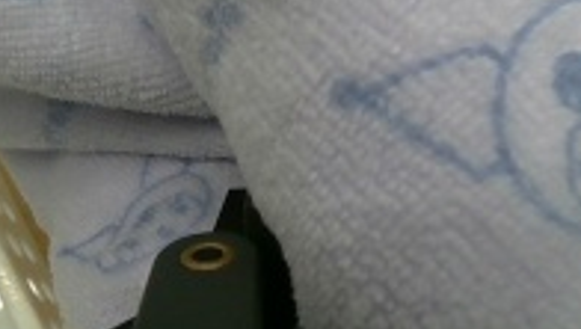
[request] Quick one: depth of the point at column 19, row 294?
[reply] 226 mm
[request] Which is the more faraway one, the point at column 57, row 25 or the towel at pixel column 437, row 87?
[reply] the point at column 57, row 25
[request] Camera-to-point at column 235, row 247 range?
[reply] 84 mm
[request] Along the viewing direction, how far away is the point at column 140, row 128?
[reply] 104 mm
